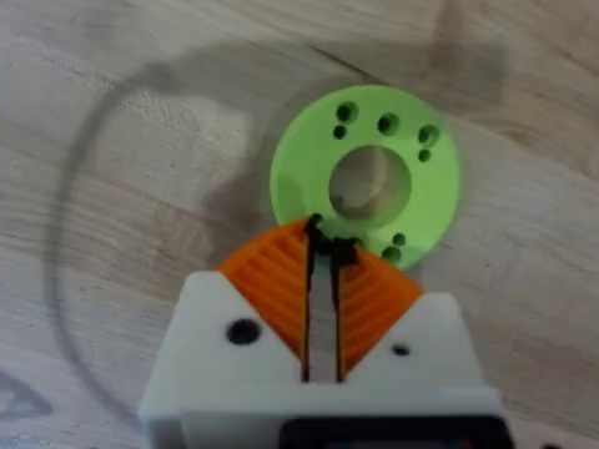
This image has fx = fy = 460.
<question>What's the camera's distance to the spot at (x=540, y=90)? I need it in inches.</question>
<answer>8.7 in</answer>
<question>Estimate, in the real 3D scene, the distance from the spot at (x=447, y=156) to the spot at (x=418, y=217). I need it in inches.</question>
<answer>1.3 in</answer>
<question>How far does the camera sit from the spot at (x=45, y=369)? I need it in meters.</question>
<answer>0.226 m</answer>
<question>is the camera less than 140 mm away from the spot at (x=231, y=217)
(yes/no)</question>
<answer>no</answer>
